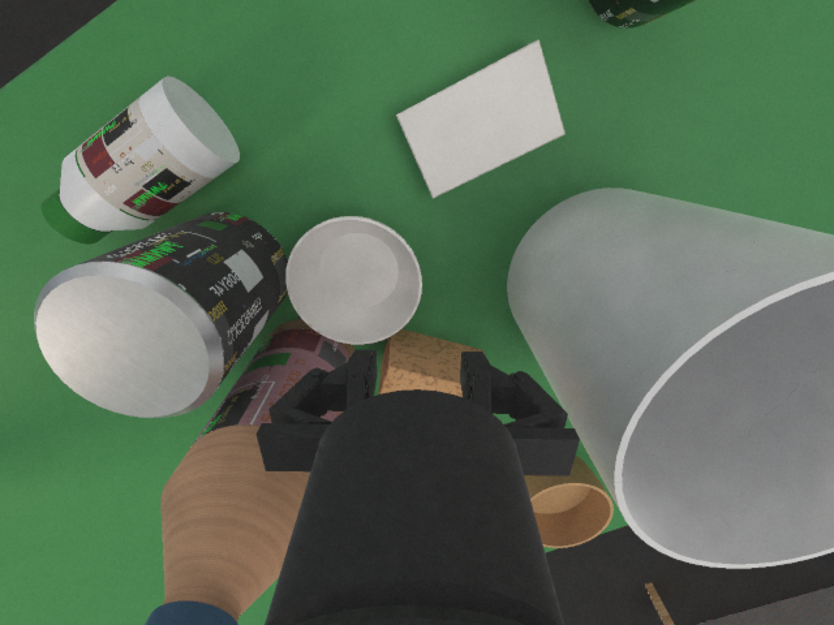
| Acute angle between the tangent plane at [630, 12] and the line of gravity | 0° |
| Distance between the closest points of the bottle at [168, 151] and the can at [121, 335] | 0.9 centimetres |
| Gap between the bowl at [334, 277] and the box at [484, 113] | 2.8 centimetres |
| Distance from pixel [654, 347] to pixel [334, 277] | 19.2 centimetres |
